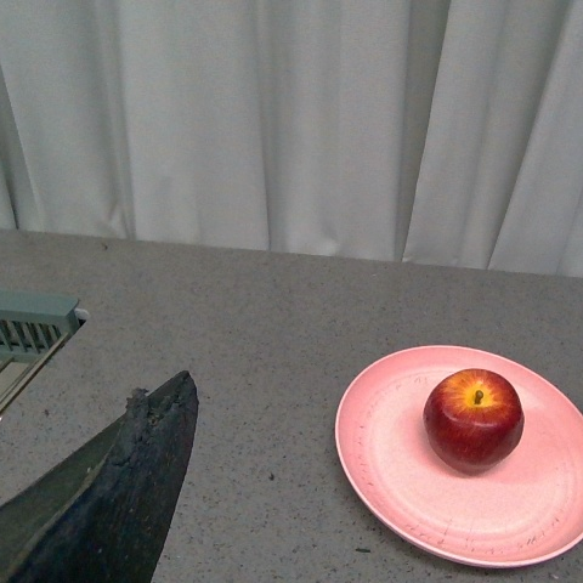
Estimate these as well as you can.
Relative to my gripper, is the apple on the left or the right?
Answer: With respect to the fingers, the apple is located on the right.
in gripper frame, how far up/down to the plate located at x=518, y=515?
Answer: In the gripper frame, the vertical correction needed to align with the plate located at x=518, y=515 is 0.273 metres down.
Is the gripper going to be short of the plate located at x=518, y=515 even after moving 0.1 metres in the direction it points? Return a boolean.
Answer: True
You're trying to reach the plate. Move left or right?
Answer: Relative to my fingers, the plate is on my right.
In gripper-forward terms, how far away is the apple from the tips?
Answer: Measured along the approach axis, the fingertips are short of the apple by 0.203 metres.
